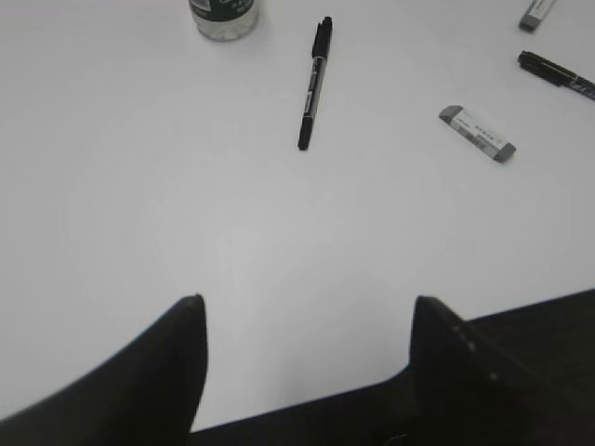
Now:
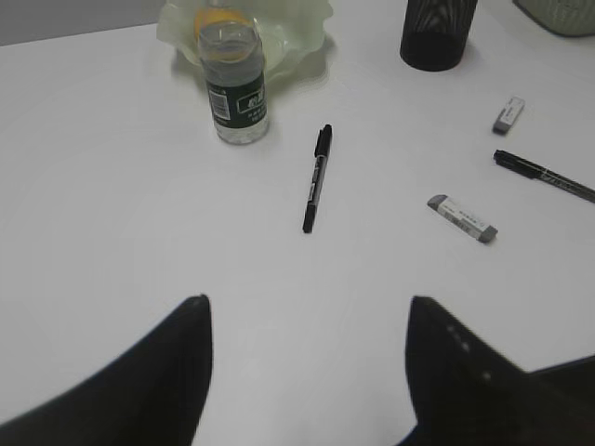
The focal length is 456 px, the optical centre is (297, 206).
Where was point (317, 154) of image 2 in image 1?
[314, 55]
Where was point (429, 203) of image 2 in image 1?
[441, 116]
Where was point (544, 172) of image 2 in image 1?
[574, 79]
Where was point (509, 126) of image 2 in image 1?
[538, 21]
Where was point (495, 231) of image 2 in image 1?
[514, 150]
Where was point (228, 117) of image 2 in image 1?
[208, 8]
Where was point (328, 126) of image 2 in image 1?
[328, 19]
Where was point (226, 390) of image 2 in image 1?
[217, 323]
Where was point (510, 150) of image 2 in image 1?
[538, 52]
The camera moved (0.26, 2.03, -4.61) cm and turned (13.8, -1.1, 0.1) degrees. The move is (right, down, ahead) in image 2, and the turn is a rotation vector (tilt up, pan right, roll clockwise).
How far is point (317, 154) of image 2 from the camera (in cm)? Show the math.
Match in image 1: (314, 55)
Lens distortion: small
With the camera's turn undone = (314, 55) rotated by (-13.8, 1.1, -0.1) degrees = (322, 170)
Disparity in y = 170 - 154 = 16 px
Pixels from centre = 170 - 206 = -36 px
Depth = (focal length * move down - pixels from centre * move ahead) / disparity = (456 * 2.03 - (-36) * (-4.61)) / 16 = (925.68 - 165.96) / 16 = 759.72 / 16 = 47.5 cm
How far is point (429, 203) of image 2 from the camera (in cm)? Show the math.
Match in image 1: (441, 116)
Lens distortion: small
With the camera's turn undone = (441, 116) rotated by (-13.8, 1.1, -0.1) degrees = (448, 227)
Disparity in y = 227 - 203 = 24 px
Pixels from centre = 227 - 206 = 21 px
Depth = (focal length * move down - pixels from centre * move ahead) / disparity = (456 * 2.03 - 21 * (-4.61)) / 24 = (925.68 - (-96.81)) / 24 = 1022.49 / 24 = 42.6 cm
